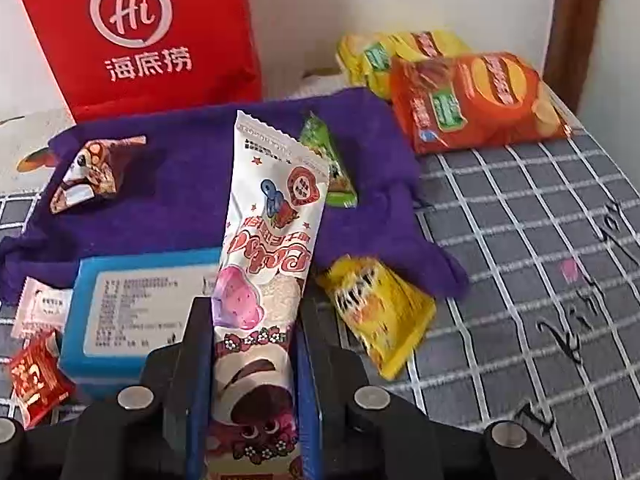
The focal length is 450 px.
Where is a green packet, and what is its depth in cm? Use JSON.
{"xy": [315, 124], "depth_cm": 38.8}
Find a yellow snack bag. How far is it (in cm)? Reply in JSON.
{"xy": [389, 312], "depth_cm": 27.5}
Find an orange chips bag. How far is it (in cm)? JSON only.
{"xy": [474, 100], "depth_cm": 40.8}
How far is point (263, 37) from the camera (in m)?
0.565
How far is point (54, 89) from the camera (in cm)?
59.0
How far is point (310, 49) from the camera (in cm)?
58.0
